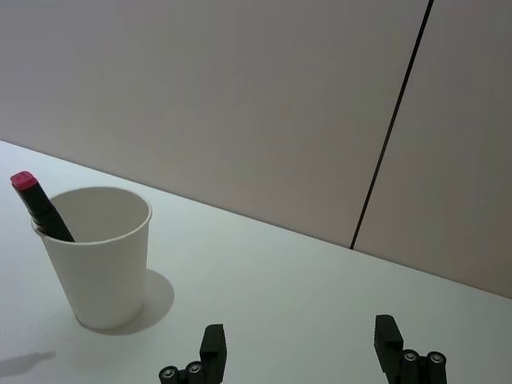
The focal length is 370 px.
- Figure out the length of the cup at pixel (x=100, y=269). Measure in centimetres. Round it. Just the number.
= 13
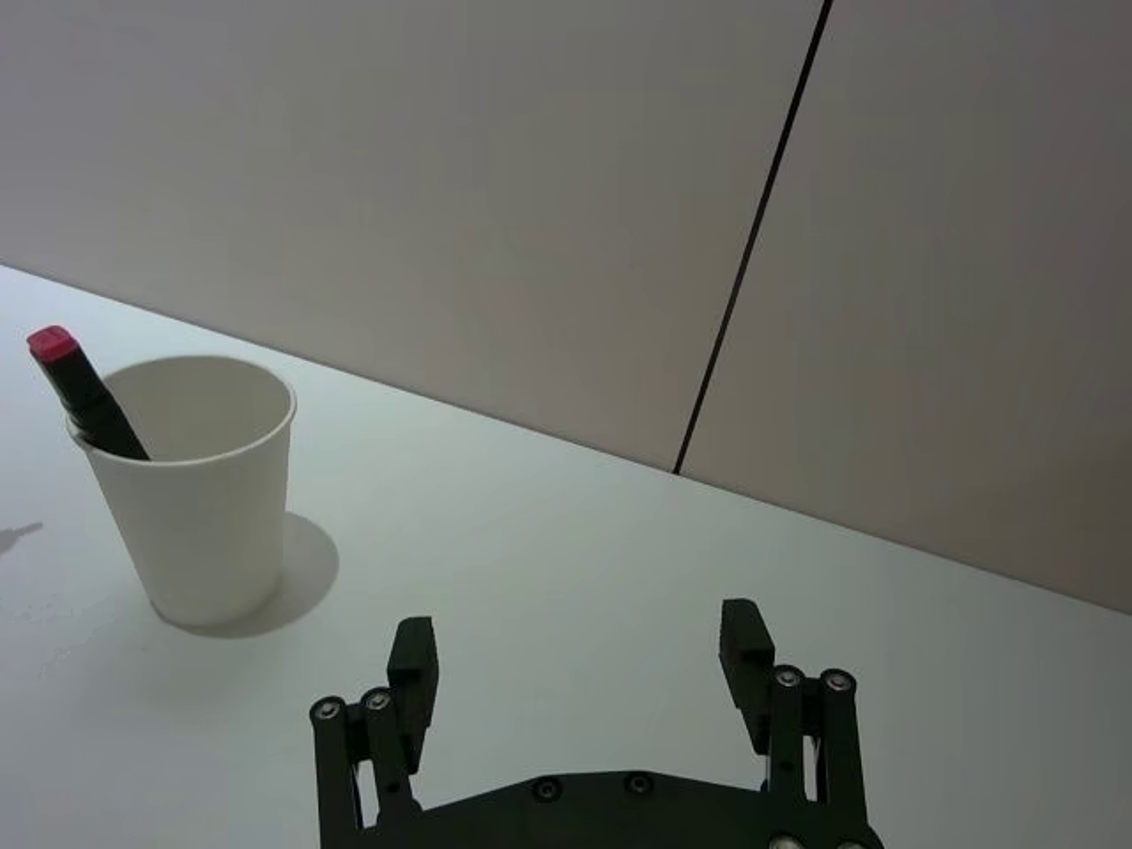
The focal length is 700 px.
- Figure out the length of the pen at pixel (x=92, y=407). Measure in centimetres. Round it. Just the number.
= 6
